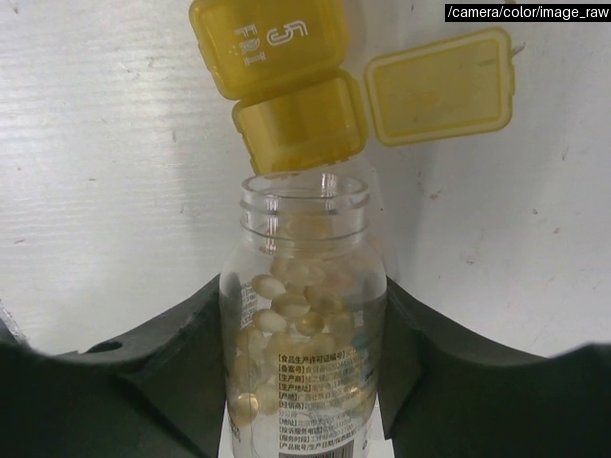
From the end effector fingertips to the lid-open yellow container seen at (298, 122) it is 61 mm.
